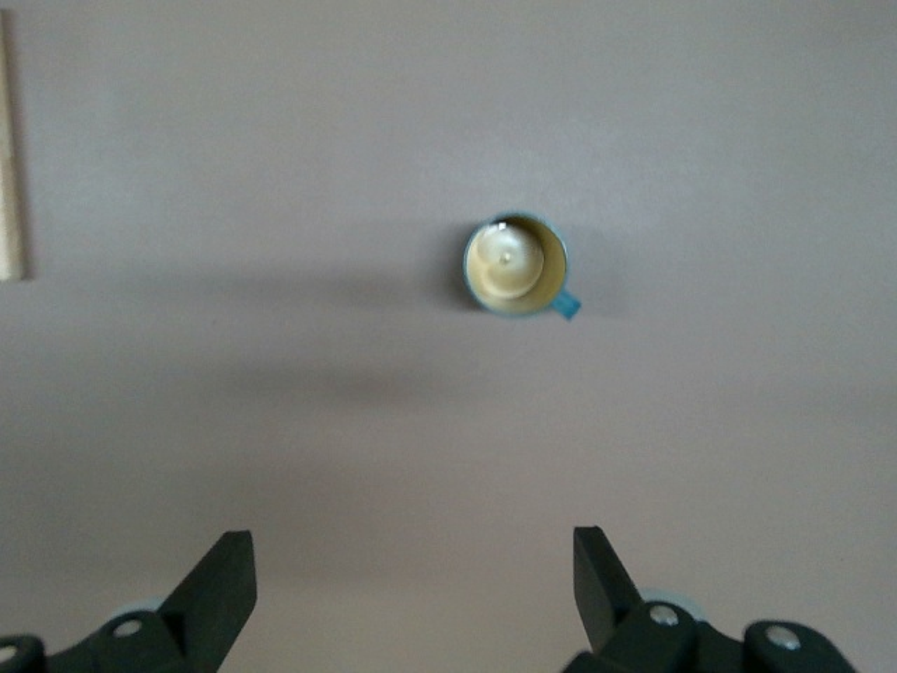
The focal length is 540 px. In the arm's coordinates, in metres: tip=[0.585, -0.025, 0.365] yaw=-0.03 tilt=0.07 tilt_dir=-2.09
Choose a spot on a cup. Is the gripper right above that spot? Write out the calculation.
Cup: pixel (515, 255)
Where the gripper would land: (449, 334)
Offset right in the picture ≈ 0.063 m
Offset up in the picture ≈ 0.073 m
Picture right, in the arm's axes = (cos(yaw), sin(yaw)) = (cos(-0.03), sin(-0.03)) = (1.000, -0.030)
Picture up, in the arm's axes = (-sin(yaw), cos(yaw)) = (0.030, 1.000)
Move = offset right × picture right + offset up × picture up = 0.063 × (1.000, -0.030) + 0.073 × (0.030, 1.000) = (0.065, 0.071) m
New position = tip + move = (0.585, -0.025) + (0.065, 0.071) = (0.650, 0.046) m
Length of the move = √(0.065² + 0.071²) = 0.096 m
Lined up (within 0.02 m)? 0.096 ≥ 0.02, so no
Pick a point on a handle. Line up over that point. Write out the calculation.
Handle: pixel (565, 302)
Where the gripper would land: (449, 334)
Offset right in the picture ≈ 0.107 m
Offset up in the picture ≈ 0.031 m
Picture right, in the arm's axes = (cos(yaw), sin(yaw)) = (cos(-0.03), sin(-0.03)) = (1.000, -0.030)
Picture up, in the arm's axes = (-sin(yaw), cos(yaw)) = (0.030, 1.000)
Move = offset right × picture right + offset up × picture up = 0.107 × (1.000, -0.030) + 0.031 × (0.030, 1.000) = (0.108, 0.028) m
New position = tip + move = (0.585, -0.025) + (0.108, 0.028) = (0.693, 0.003) m
Length of the move = √(0.108² + 0.028²) = 0.112 m
Lined up before the move (within 0.02 m)? 0.112 ≥ 0.02, so no
